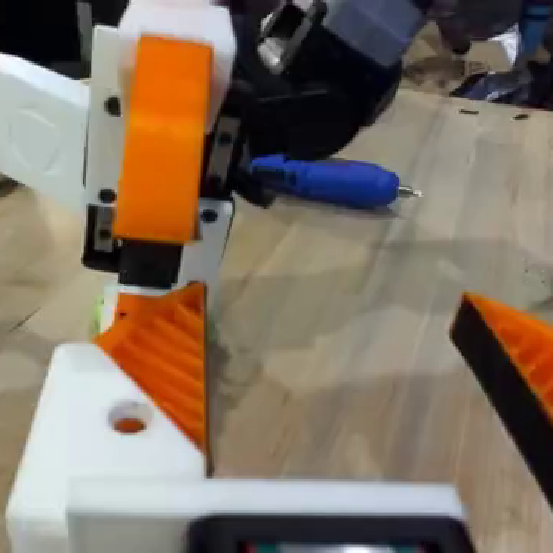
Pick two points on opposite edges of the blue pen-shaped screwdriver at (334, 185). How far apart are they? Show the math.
True size ≈ 4.3 cm
Opposite edges: (333, 203), (338, 160)
Size in the image = √((338 − 333)² + (203 − 160)²) = 43 px
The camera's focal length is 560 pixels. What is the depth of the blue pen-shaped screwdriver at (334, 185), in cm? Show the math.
Depth = focal length × true size / size in the image = 560 × 4.3 / 43 = 56.0 cm
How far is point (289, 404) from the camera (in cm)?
37.1
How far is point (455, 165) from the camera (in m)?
0.677
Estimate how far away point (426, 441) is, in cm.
34.9
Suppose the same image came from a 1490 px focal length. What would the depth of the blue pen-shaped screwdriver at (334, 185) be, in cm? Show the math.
Depth = focal length × true size / size in the image = 1490 × 4.3 / 43 = 149.0 cm
